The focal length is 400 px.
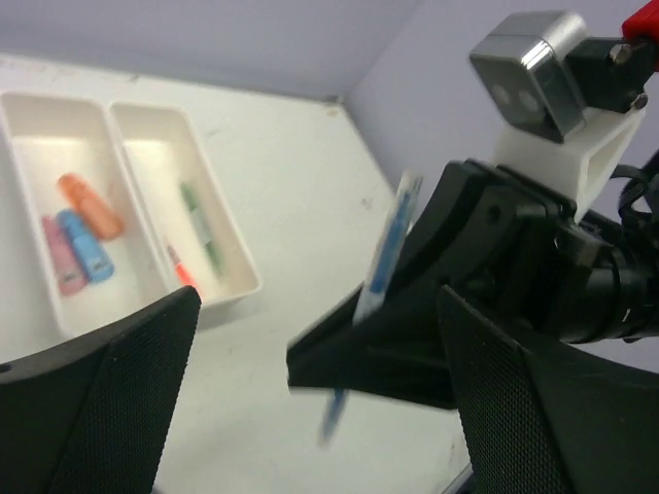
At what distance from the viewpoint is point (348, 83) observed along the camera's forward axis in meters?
0.896

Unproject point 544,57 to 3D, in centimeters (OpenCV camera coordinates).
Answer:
(6.7, -6.2, 12.8)

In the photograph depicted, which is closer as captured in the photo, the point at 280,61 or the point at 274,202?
the point at 274,202

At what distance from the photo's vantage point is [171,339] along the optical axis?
125mm

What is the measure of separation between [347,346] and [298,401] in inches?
13.02

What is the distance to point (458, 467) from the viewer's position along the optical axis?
0.551 meters

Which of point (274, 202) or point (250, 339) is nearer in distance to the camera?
point (250, 339)

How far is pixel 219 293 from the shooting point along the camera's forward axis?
474 millimetres

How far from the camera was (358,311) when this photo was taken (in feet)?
0.572

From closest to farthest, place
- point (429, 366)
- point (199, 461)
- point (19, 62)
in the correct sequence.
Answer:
point (429, 366) < point (199, 461) < point (19, 62)

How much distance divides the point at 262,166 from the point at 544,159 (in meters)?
0.533

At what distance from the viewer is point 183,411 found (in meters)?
0.390

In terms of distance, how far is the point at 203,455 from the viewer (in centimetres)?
38.0

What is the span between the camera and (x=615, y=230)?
0.604ft

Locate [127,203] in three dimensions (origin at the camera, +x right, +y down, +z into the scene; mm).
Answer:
(-220, -49, 420)

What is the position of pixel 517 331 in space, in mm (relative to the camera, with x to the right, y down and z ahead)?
(44, 20, 97)

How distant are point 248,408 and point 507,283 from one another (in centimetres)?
35.9

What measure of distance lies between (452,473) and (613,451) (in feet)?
1.845

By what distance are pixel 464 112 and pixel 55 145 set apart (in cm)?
65.2

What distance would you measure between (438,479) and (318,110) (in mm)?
682

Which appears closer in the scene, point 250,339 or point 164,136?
point 250,339

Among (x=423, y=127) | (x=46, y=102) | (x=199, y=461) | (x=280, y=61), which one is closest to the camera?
(x=199, y=461)

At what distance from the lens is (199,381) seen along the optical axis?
1.356ft
